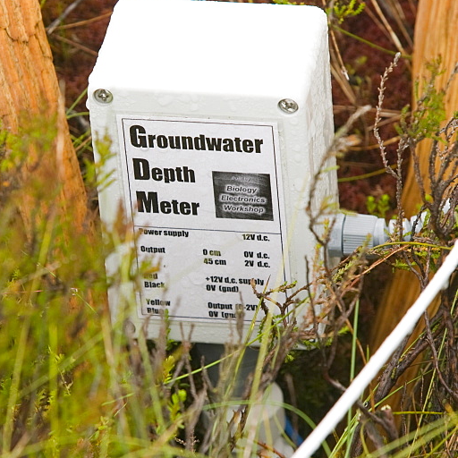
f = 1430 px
<question>What's the distance from my viewpoint to the grey cable connector at pixel column 366, row 233?
A. 62 cm
B. 105 cm
C. 178 cm
D. 37 cm</question>
<answer>A</answer>
<question>Before I go further, how long is the grey cable connector at pixel column 366, row 233?
A. 7 cm
B. 4 cm
C. 3 cm</question>
<answer>B</answer>
<question>What width must the gripper clear to close on the printed label at pixel column 203, row 215?
A. 3 cm
B. 11 cm
C. 6 cm
D. 21 cm</question>
<answer>C</answer>
<question>Not the length, the width: how wide is the white plastic enclosure at pixel column 211, row 154?
A. 5 cm
B. 21 cm
C. 10 cm</question>
<answer>C</answer>
<question>So how far away from us is the white plastic enclosure at pixel column 211, row 154 in this picture?
A. 17 cm
B. 31 cm
C. 110 cm
D. 59 cm</question>
<answer>D</answer>
<question>What's the depth to the printed label at pixel column 203, row 215?
A. 124 cm
B. 29 cm
C. 60 cm
D. 258 cm</question>
<answer>C</answer>
